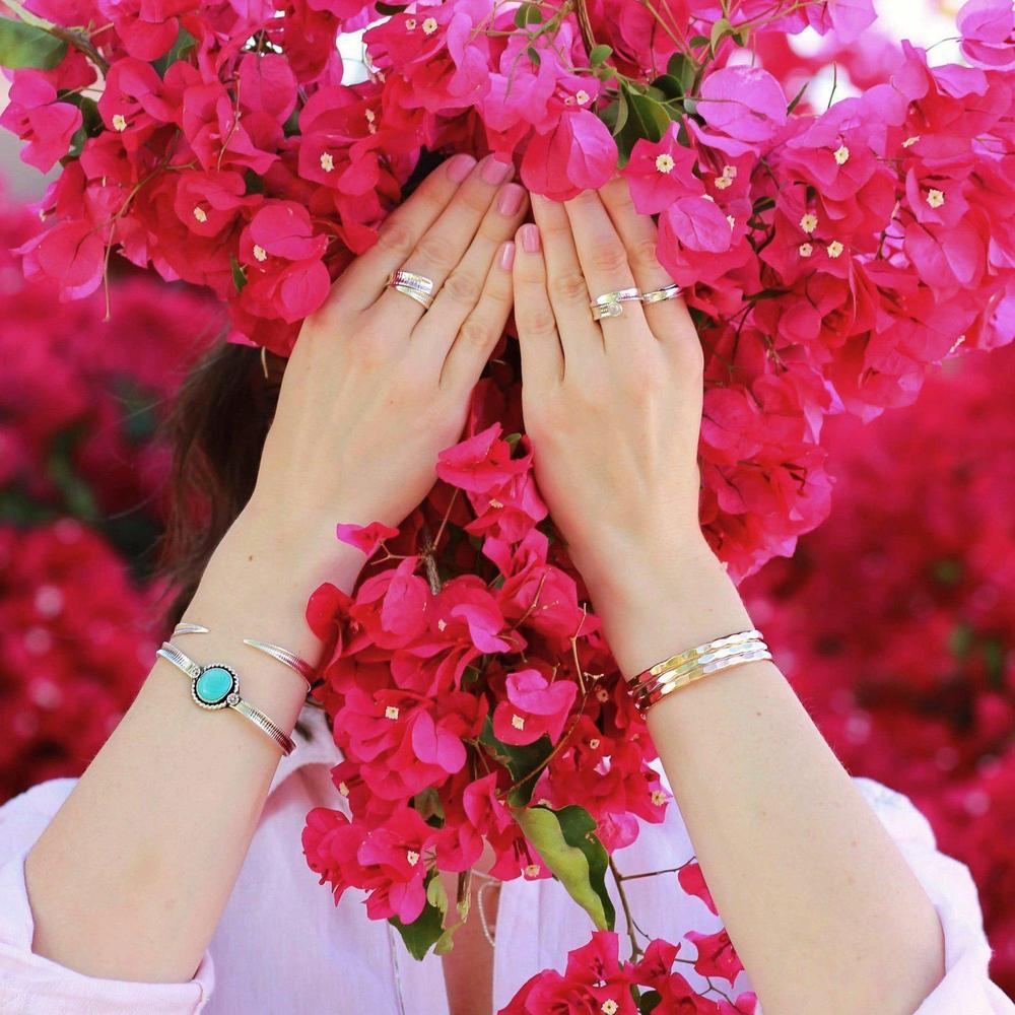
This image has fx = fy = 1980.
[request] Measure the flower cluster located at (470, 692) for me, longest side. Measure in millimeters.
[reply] 228 millimetres
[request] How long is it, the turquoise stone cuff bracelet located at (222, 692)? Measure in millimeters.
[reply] 73 millimetres
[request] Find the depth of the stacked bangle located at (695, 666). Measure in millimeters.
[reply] 842 millimetres
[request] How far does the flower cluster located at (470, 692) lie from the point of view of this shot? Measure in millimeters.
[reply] 818 millimetres
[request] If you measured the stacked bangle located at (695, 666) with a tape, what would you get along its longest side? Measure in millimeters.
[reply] 61 millimetres
